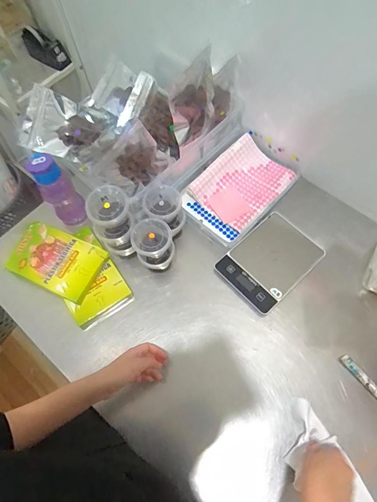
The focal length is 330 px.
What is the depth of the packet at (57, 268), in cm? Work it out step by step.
Edges: (18, 241), (94, 279)
Physical span: about 17.7 cm
Span in the image = sqrt((94 - 18)^2 + (279 - 241)^2) = 85 px
Depth = focal length * physical span / span in the image = 330 * 17.7 / 85 = 68.7 cm
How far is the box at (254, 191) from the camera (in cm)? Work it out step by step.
Edges: (266, 155), (199, 223)
Physical span: about 22.1 cm
Span in the image = sqrt((266 - 199)^2 + (223 - 155)^2) = 95 px
Depth = focal length * physical span / span in the image = 330 * 22.1 / 95 = 76.8 cm
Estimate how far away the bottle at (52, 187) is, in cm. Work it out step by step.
Edges: (33, 154), (81, 225)
Physical span: about 17.8 cm
Span in the image = sqrt((81 - 33)^2 + (225 - 154)^2) = 86 px
Depth = focal length * physical span / span in the image = 330 * 17.8 / 86 = 68.3 cm
